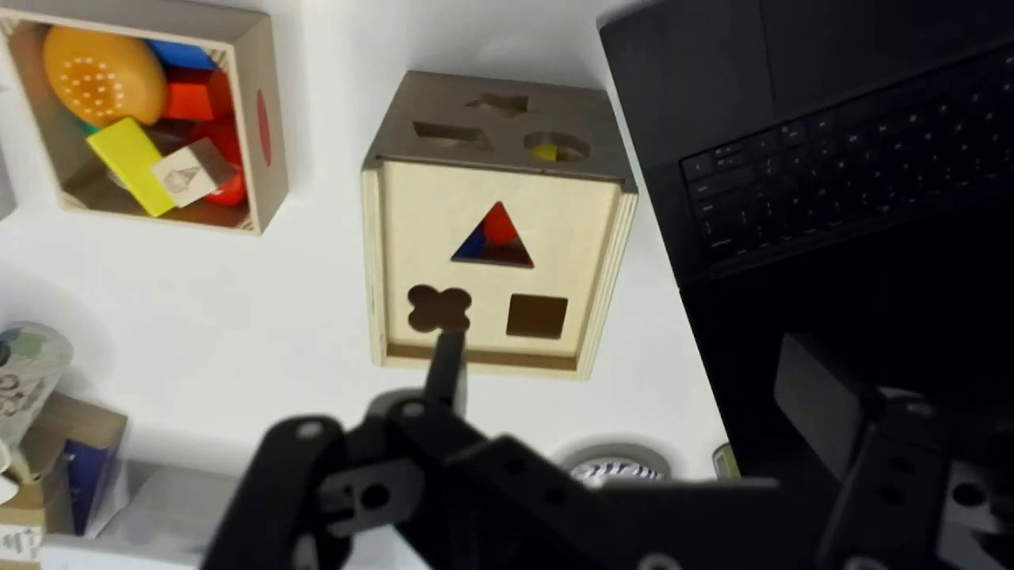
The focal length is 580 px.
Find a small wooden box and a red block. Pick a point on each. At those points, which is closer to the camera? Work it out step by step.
Small wooden box: pixel (494, 151), depth ≈ 29.1 cm
Red block: pixel (199, 88), depth ≈ 36.5 cm
Comparison: 29.1 < 36.5
Closer to the camera: small wooden box
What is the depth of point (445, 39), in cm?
36.7
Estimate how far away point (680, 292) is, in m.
0.47
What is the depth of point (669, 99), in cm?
38.5
